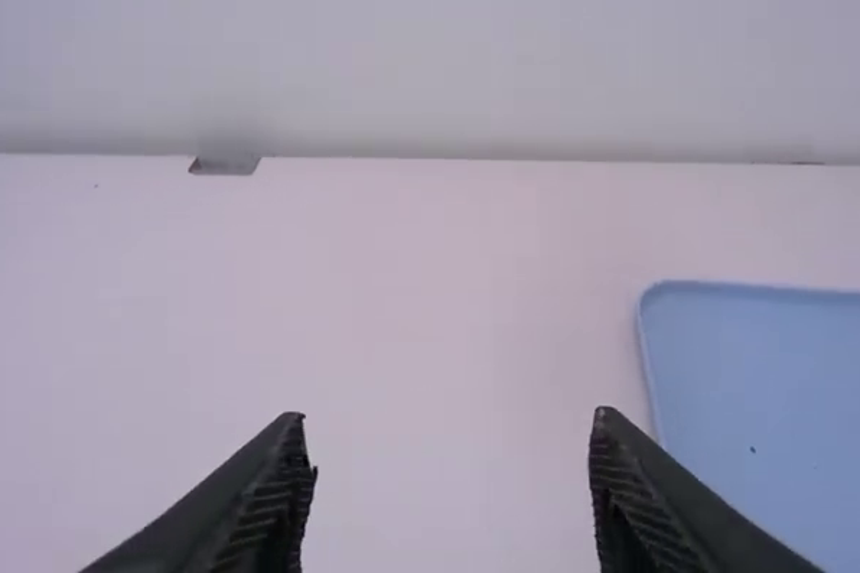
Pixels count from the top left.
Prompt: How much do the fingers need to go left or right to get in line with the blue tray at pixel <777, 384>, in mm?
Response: 208 millimetres to the right

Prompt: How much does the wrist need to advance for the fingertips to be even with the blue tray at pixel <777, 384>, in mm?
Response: Approx. 209 millimetres

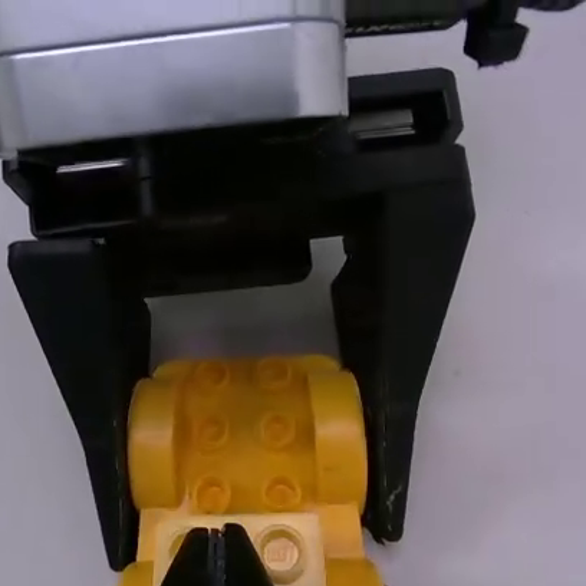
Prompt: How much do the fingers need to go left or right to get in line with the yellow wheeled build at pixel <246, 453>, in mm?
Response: 6 millimetres to the right

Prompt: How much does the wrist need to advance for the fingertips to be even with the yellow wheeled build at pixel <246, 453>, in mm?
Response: Approx. 33 millimetres

